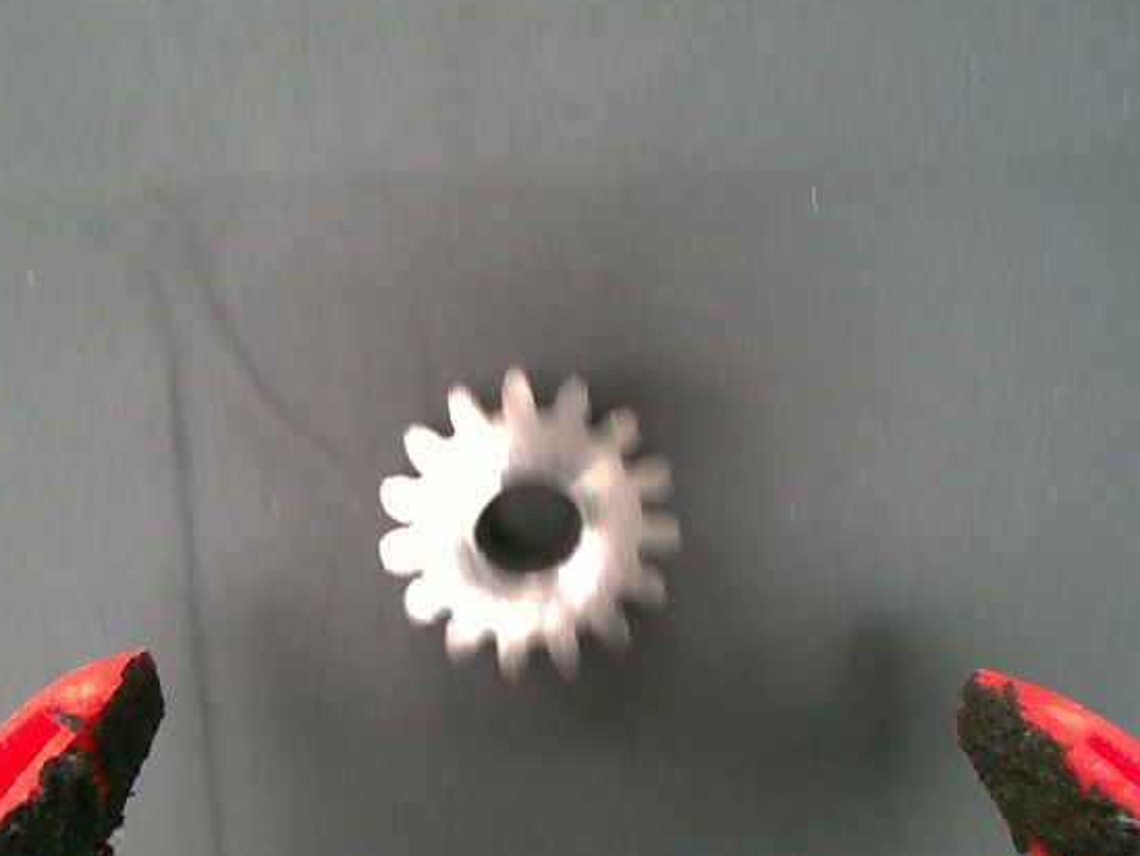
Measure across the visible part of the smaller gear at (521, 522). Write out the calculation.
Physical span ≈ 3.9 cm
Edges: (399, 522), (675, 522)
Span in the image = 675 - 399 = 276 px
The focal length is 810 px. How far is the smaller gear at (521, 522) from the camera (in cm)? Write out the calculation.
Depth = focal length × physical span / span in the image = 810 × 3.9 / 276 = 11.4 cm
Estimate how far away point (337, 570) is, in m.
0.142
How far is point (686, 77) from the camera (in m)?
0.129
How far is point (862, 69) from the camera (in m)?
0.128
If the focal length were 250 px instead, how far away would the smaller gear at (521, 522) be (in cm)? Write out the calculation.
Depth = focal length × physical span / span in the image = 250 × 3.9 / 276 = 3.5 cm
